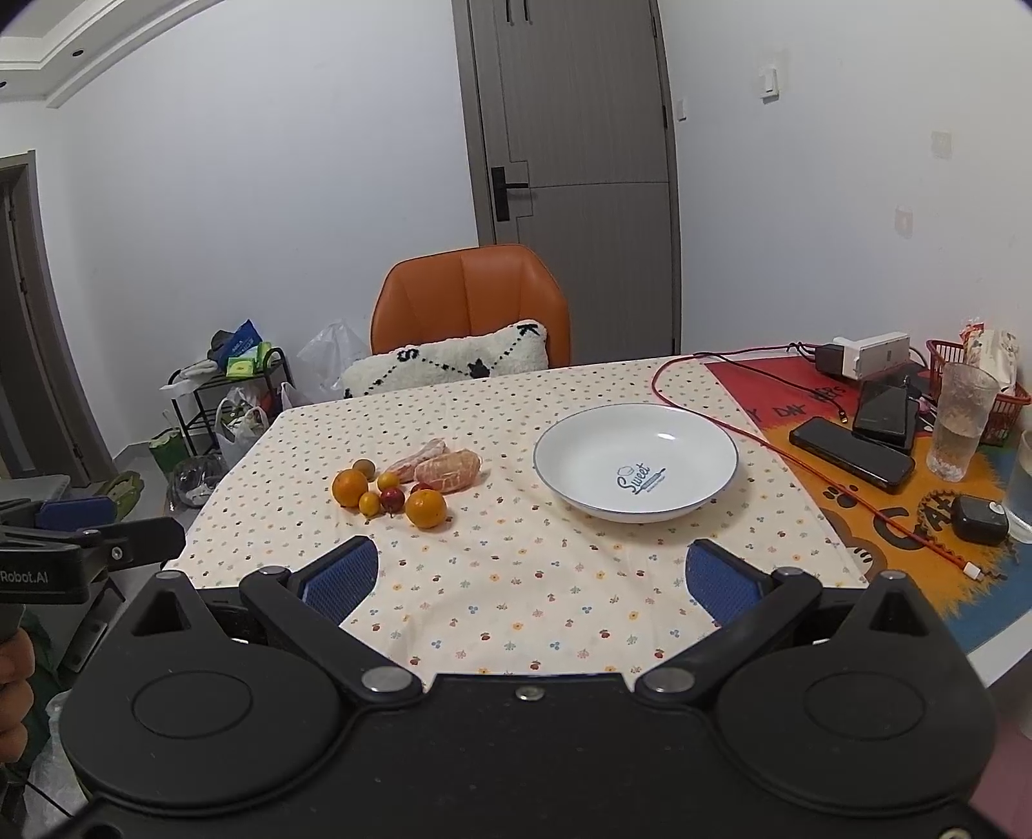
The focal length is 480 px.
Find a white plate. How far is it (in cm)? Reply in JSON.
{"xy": [636, 464], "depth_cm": 51.0}
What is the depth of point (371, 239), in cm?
190.9
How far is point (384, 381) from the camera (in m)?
1.018
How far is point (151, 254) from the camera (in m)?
1.778
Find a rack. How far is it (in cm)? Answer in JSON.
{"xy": [270, 371], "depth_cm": 194.6}
